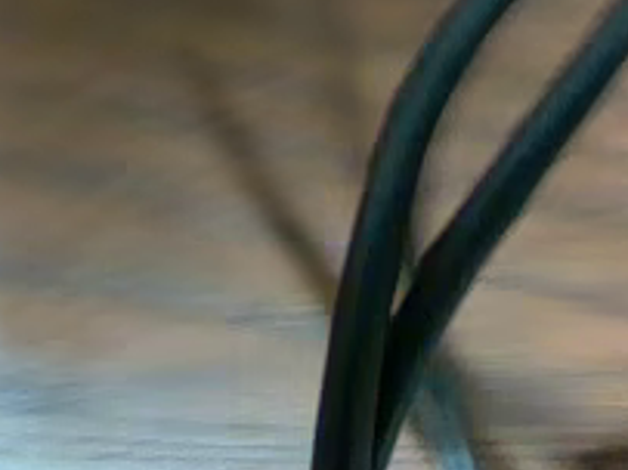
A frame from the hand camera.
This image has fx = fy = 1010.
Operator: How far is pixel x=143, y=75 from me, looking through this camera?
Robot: ~0.160 metres
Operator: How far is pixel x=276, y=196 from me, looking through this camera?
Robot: ~0.166 metres
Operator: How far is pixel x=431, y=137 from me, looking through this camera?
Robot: ~0.170 metres
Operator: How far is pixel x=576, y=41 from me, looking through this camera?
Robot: ~0.173 metres
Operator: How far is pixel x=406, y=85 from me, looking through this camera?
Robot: ~0.168 metres
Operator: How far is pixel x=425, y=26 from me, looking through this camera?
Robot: ~0.168 metres
